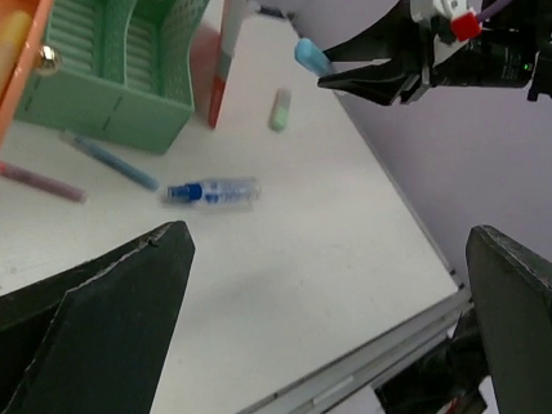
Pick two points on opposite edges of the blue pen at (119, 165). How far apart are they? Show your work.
Real size: about 12.0 cm
Edge pixels: (62, 133), (158, 187)
Size in pixels = sqrt((158 - 62)^2 + (187 - 133)^2) = 110 px
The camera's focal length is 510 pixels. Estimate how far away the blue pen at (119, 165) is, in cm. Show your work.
Depth = focal length * real size / size in pixels = 510 * 12.0 / 110 = 55.6 cm
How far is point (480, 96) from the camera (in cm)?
92.3
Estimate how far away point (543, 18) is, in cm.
46.3
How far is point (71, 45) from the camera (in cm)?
65.6
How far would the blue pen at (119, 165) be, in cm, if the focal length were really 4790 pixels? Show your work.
Depth = focal length * real size / size in pixels = 4790 * 12.0 / 110 = 522.5 cm
